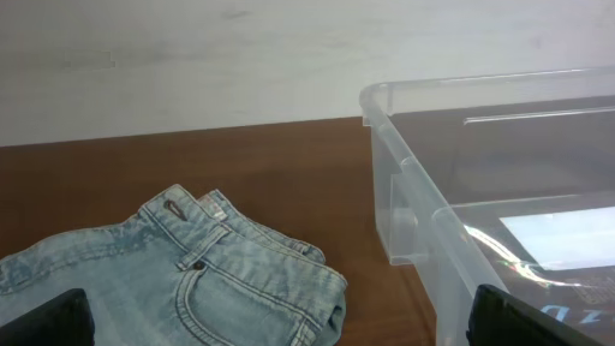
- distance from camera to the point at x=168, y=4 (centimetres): 53.5
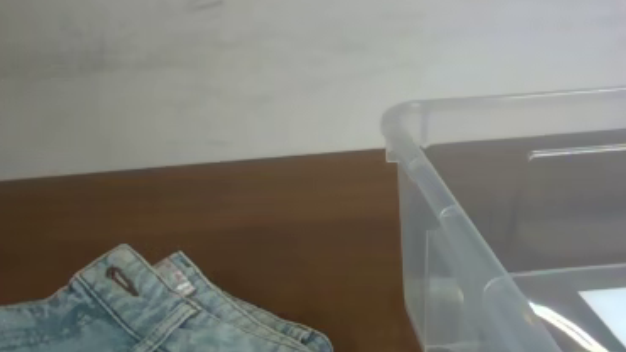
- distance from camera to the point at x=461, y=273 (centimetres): 19.3
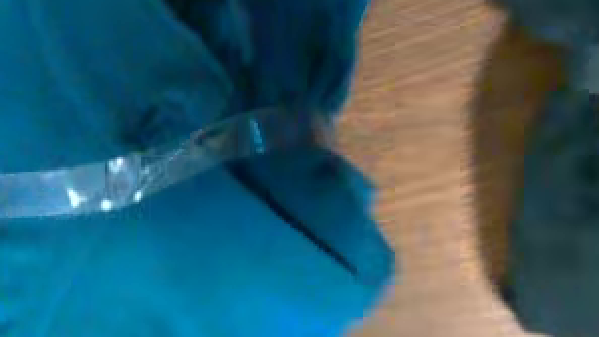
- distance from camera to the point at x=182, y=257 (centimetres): 16.8
